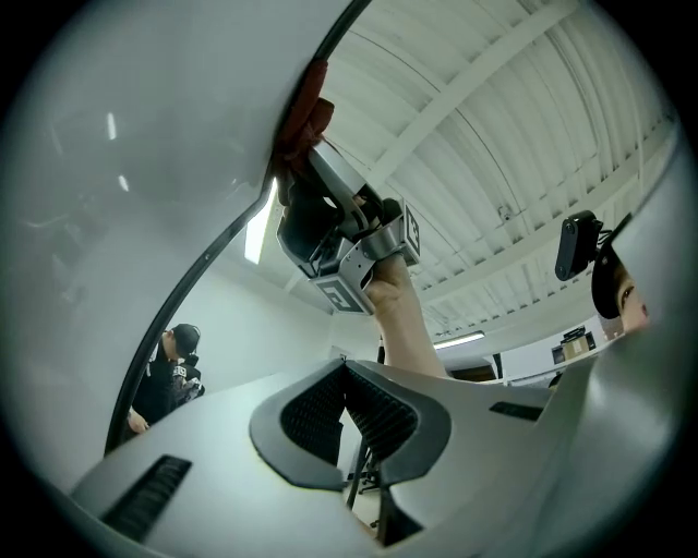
the spot at 456,336 distance from lens - 2.69 m
3D dist the spot at 260,374 to the spot at 290,336 - 0.67 m
the spot at 278,344 depth from viewpoint - 2.11 m
depth reading for the spot at 266,340 - 2.04 m
the spot at 290,336 range from camera - 2.25 m
lens-to-spot at 434,171 distance - 1.01 m
farther target (the spot at 490,316, the spot at 260,374) - The spot at 490,316
